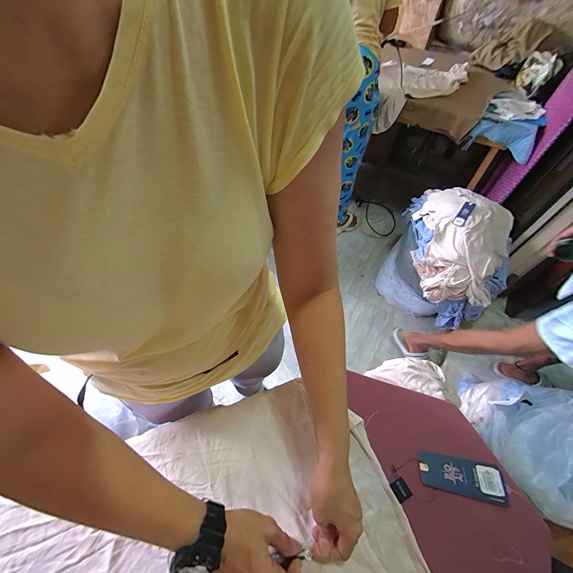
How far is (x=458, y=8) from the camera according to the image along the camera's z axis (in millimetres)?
1499

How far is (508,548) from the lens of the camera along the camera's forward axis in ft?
1.151

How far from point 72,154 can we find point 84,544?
50.6 centimetres

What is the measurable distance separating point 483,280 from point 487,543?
1010 millimetres

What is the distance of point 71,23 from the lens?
12.0cm

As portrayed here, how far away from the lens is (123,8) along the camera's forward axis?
0.420 feet

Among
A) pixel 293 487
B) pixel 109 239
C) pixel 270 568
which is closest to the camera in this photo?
pixel 109 239

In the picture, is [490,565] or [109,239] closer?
[109,239]

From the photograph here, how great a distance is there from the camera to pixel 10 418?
20.9 centimetres

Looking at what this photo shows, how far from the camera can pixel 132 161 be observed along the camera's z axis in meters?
0.165

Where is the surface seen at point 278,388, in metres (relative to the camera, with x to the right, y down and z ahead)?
(-0.015, 0.191, 0.490)

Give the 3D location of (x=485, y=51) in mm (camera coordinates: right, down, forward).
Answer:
(1130, -1337, 1482)

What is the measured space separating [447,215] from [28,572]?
1.501 m

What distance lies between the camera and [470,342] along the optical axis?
103.3cm

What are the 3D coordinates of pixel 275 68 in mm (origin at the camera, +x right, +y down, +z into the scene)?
(-7, -143, 171)

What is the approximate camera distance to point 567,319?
74.4 centimetres

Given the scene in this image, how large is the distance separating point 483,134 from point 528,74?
441mm

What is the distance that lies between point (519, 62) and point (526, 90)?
24.0 centimetres

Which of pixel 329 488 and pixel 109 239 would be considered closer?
pixel 109 239

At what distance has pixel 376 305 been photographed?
1545 mm

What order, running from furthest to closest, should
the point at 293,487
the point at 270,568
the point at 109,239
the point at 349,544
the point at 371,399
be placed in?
the point at 371,399
the point at 293,487
the point at 349,544
the point at 270,568
the point at 109,239

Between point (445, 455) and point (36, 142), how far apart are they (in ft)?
1.949

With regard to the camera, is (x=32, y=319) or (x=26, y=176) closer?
(x=26, y=176)
